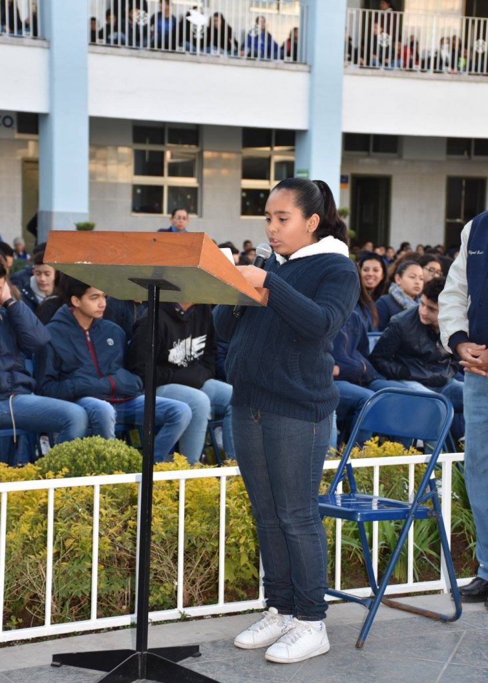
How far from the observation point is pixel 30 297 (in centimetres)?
770

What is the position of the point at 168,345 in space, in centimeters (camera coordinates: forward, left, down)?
(654, 50, 3)

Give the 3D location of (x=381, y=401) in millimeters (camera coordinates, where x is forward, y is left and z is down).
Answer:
(4496, -624, 271)

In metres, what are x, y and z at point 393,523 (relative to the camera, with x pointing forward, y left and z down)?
(4.88, -0.73, 0.90)

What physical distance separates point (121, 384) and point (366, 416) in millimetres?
2147

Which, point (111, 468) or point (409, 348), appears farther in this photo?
point (409, 348)

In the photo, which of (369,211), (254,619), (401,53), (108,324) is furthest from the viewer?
(369,211)

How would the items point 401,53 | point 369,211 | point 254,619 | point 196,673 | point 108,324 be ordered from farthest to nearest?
point 369,211
point 401,53
point 108,324
point 254,619
point 196,673

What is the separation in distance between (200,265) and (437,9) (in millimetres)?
21927

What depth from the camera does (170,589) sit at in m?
4.27

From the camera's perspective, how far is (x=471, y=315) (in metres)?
4.32

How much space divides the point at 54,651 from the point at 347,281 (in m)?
1.81

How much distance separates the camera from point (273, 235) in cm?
362

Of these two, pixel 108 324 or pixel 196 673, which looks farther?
pixel 108 324

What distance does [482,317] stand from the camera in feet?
14.0

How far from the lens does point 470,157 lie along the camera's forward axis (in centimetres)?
2380

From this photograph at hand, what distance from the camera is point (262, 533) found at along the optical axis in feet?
12.5

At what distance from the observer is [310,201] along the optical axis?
3602mm

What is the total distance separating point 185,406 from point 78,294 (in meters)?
0.96

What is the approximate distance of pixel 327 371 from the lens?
3697 mm

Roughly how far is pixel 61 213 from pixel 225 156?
6.14m

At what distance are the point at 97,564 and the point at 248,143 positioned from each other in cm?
1838

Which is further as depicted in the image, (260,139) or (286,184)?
(260,139)
